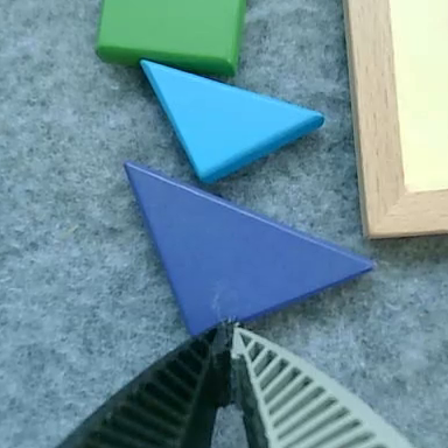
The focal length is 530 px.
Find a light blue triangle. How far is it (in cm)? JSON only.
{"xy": [226, 125], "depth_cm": 12.7}
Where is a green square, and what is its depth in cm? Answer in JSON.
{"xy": [173, 20], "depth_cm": 12.9}
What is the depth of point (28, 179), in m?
0.14
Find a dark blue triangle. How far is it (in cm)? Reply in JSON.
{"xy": [238, 254], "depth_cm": 12.4}
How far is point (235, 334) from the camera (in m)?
0.12
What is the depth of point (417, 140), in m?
0.13
